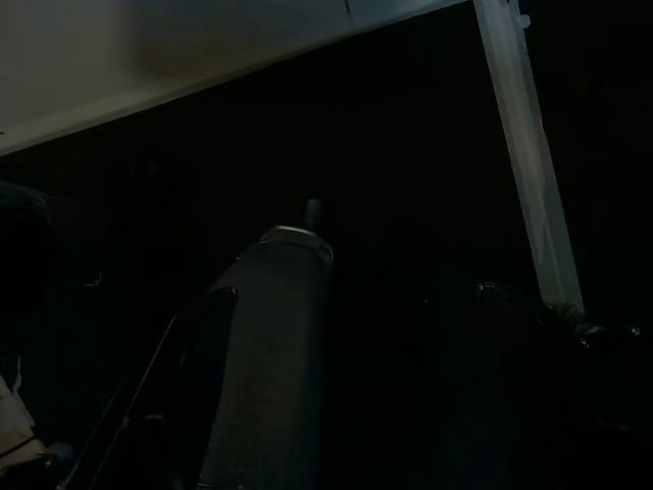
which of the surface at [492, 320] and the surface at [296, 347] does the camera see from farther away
the surface at [296, 347]
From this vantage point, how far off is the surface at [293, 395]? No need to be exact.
0.12 metres
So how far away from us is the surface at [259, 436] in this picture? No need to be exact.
0.10 metres
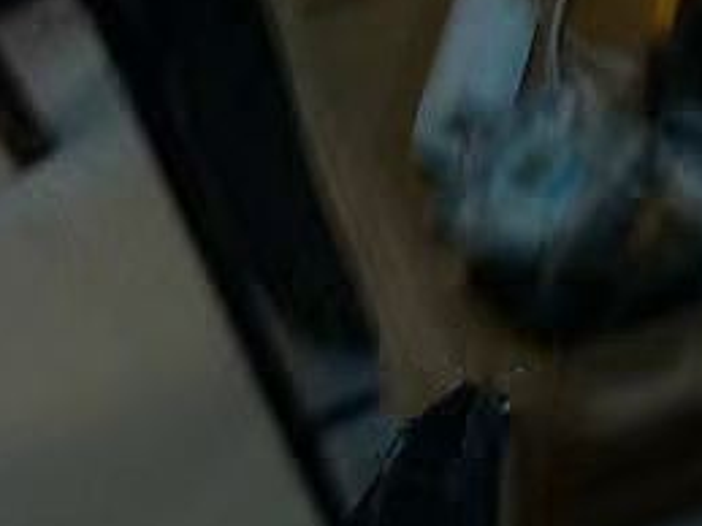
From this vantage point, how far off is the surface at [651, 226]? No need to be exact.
0.38 metres
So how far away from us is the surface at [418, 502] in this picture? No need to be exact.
0.09 metres
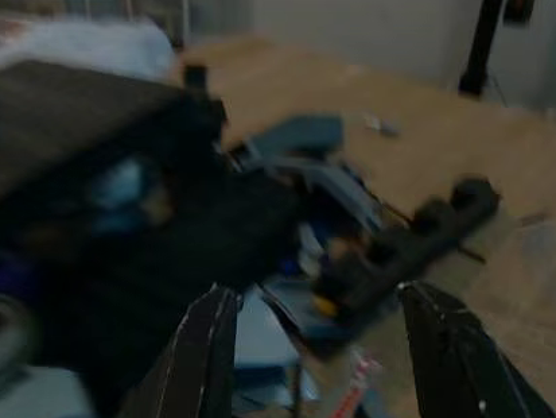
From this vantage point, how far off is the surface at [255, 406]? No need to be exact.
0.29 metres
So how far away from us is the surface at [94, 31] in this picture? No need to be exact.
0.41 metres
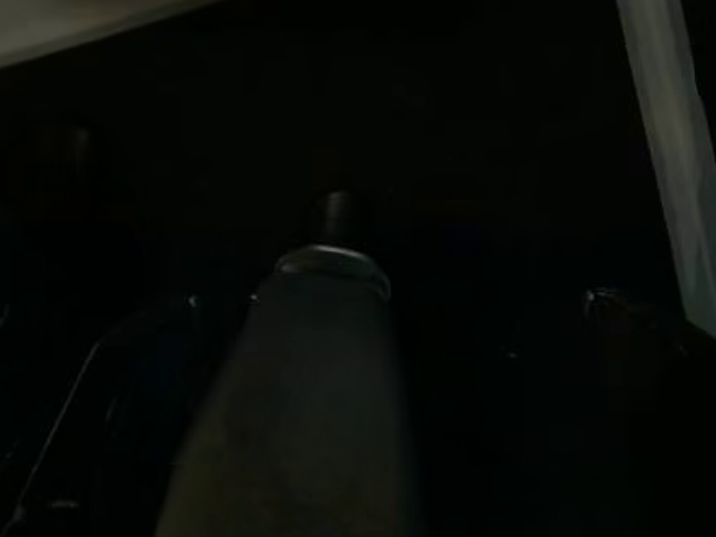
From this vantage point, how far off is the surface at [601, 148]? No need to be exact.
0.49 metres
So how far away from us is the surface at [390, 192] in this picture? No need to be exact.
0.53 metres
